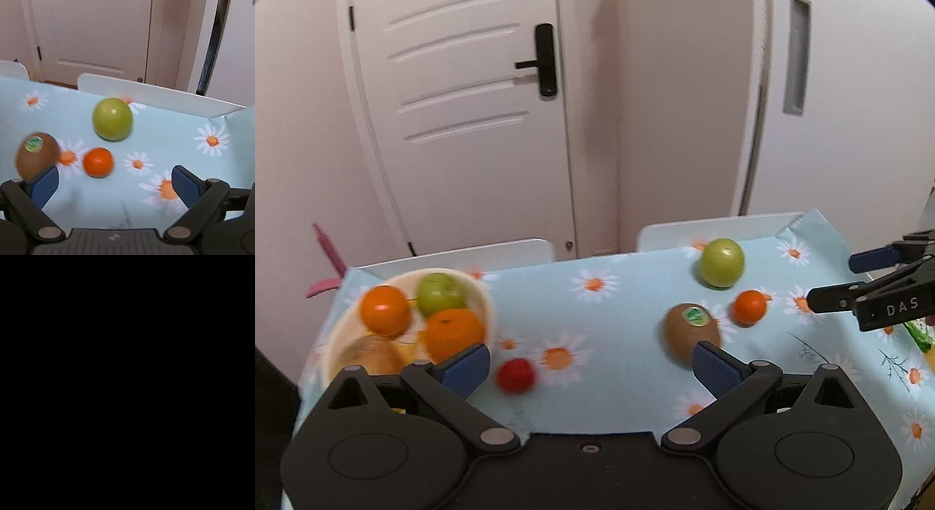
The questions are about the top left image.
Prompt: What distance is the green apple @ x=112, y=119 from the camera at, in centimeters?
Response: 26.7

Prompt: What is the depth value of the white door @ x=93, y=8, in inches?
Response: 44.3

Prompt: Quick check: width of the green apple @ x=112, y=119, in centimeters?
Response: 5.2

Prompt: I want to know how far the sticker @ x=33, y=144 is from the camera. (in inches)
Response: 9.6

